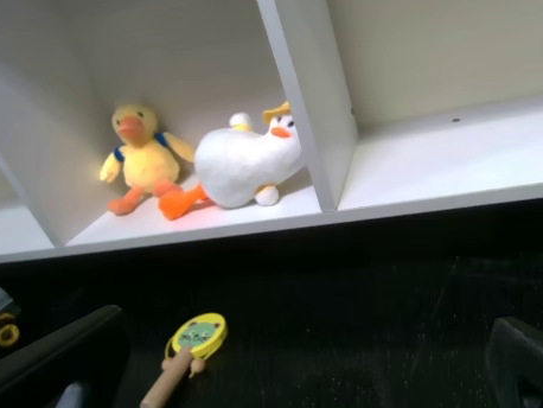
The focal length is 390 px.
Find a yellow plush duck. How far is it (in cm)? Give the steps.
Pixel: (145, 158)
Edge pixels: (110, 155), (178, 170)
Span in pixels = sqrt((178 - 110)^2 + (170 - 155)^2) = 70 px
True span: about 8.2 cm
Distance from the camera = focal length * true span / span in pixels = 390 * 8.2 / 70 = 45.7 cm
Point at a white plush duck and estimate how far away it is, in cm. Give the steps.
Pixel: (248, 160)
Edge pixels: (219, 130), (237, 206)
Span in pixels = sqrt((237 - 219)^2 + (206 - 130)^2) = 78 px
True span: about 7.4 cm
Distance from the camera = focal length * true span / span in pixels = 390 * 7.4 / 78 = 37.0 cm
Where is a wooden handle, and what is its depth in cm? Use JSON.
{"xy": [174, 373], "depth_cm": 31.3}
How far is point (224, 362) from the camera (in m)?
0.330
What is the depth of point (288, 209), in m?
0.350
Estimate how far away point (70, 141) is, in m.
0.445
